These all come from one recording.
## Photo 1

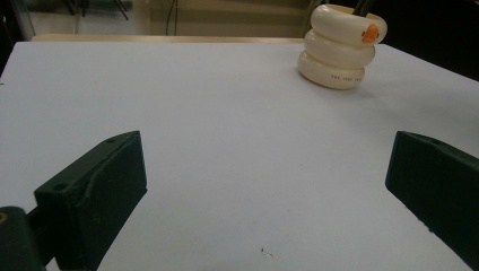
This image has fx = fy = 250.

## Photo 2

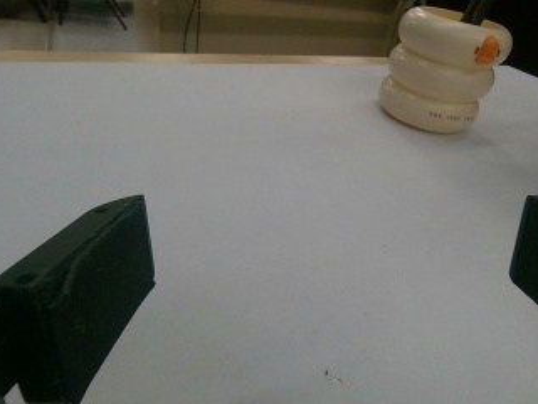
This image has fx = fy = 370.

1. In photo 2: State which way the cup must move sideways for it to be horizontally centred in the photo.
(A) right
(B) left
(B) left
